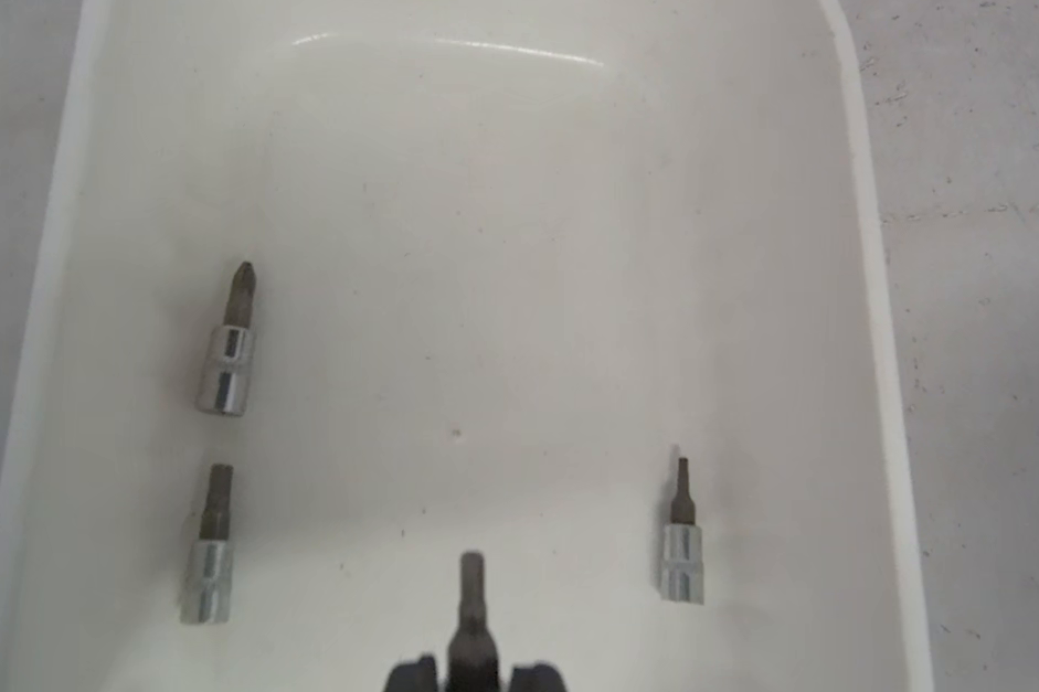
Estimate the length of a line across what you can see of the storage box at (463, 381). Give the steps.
Physical span ≈ 16.5 cm
Edges: (17, 381), (899, 381)
Span in pixels = 899 − 17 = 882 px
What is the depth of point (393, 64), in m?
0.22
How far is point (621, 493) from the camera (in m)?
0.20
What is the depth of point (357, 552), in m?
0.19
